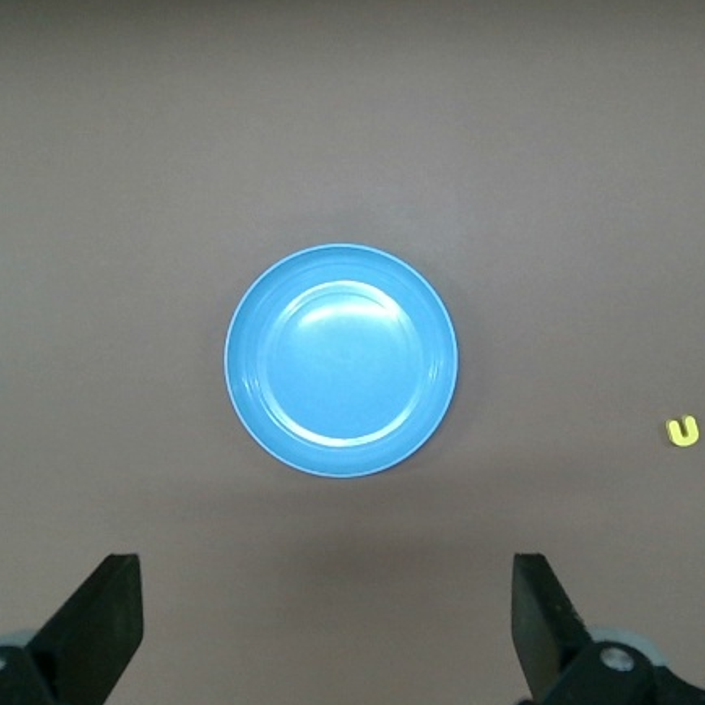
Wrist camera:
Are you pointing at the blue plate at <340, 337> closely enough that the miss is under 1 centimeter? Return a boolean.

False

gripper pushed 60 centimeters where it points... still short of the blue plate at <340, 337>? Return a boolean.

False

